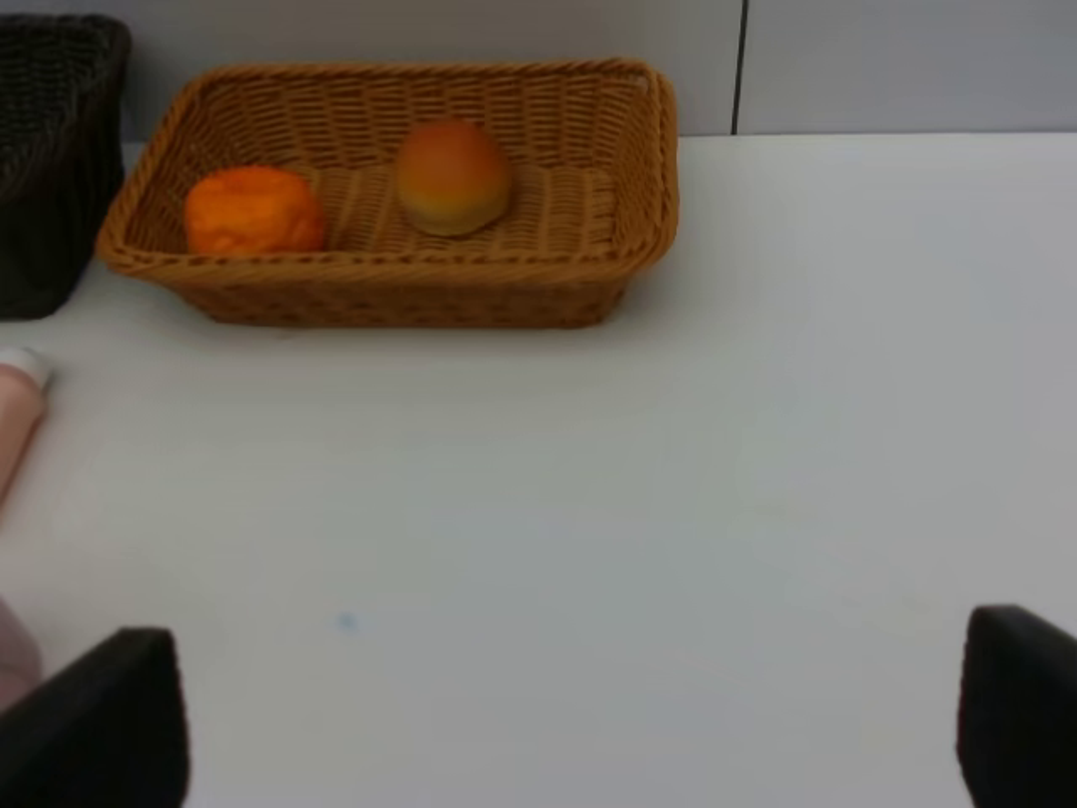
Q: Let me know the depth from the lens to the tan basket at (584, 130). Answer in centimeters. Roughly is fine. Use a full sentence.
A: In this image, the depth of the tan basket at (584, 130) is roughly 62 centimeters.
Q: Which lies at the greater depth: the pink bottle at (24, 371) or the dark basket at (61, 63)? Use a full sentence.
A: Between the pink bottle at (24, 371) and the dark basket at (61, 63), the one lying at greater depth is the dark basket.
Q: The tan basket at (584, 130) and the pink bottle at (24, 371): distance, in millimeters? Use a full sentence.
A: The 3D distance between the tan basket at (584, 130) and the pink bottle at (24, 371) comes to 340 millimeters.
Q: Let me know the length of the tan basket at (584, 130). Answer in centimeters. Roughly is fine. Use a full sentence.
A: Measured along its longest side, the tan basket at (584, 130) is about 29 centimeters.
